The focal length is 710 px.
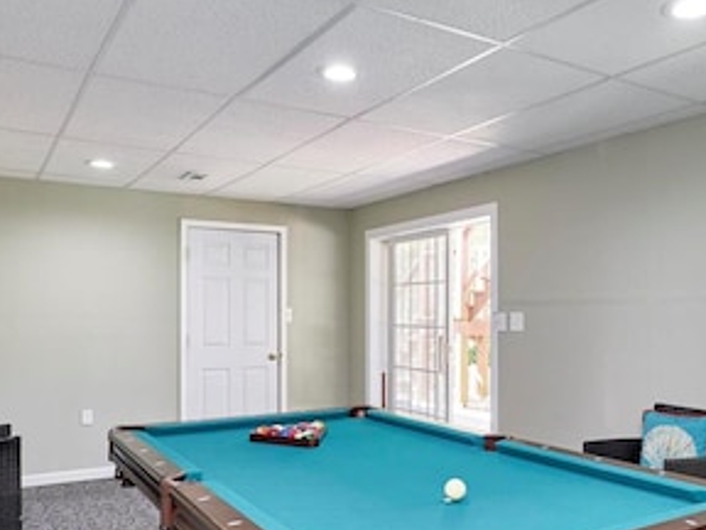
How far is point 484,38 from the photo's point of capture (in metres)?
2.64

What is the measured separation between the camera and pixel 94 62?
3.09 m

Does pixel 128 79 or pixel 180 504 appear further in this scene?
pixel 128 79

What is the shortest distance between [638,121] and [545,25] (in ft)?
4.62

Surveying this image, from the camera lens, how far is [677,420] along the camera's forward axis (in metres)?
3.31

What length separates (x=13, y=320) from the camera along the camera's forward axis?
225 inches

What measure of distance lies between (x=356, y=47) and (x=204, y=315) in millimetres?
3919

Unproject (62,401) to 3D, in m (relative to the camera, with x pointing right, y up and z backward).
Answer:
(-2.19, -1.07, -5.78)

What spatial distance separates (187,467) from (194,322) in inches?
149

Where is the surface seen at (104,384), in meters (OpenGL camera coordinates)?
(-1.93, -0.97, -5.93)

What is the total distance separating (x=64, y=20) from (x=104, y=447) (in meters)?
4.03

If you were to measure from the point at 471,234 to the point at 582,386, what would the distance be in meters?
3.12

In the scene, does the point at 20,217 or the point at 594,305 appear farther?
the point at 20,217

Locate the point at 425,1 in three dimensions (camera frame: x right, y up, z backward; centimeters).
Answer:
(25, 85, -236)

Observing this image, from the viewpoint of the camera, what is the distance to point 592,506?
184 cm

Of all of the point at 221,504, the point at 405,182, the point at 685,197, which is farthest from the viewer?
the point at 405,182

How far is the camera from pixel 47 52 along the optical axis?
2.99m

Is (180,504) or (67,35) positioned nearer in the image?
(180,504)

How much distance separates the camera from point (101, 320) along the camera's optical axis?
598 centimetres

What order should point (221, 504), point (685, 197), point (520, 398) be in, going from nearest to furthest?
1. point (221, 504)
2. point (685, 197)
3. point (520, 398)

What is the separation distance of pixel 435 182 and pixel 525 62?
2.66 metres

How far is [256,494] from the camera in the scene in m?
2.16

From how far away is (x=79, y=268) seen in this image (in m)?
5.93
